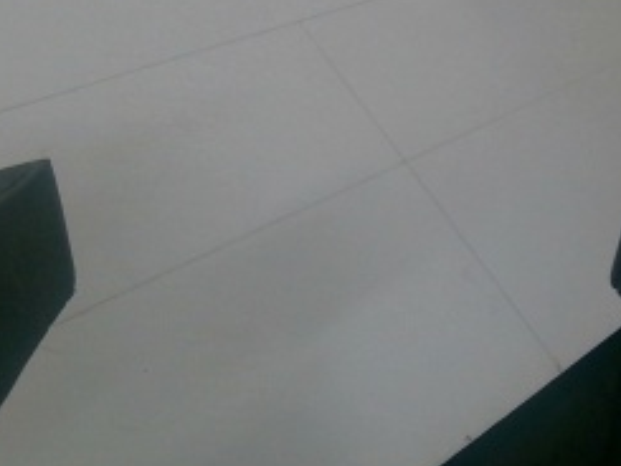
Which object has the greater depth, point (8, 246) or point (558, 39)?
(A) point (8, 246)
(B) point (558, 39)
B
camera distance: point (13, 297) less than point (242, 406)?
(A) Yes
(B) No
A
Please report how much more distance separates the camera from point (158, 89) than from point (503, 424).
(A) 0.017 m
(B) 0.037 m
B
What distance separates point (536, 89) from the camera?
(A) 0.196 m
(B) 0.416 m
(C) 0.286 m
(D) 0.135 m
C
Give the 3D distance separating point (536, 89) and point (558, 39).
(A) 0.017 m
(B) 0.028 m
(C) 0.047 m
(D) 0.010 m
C
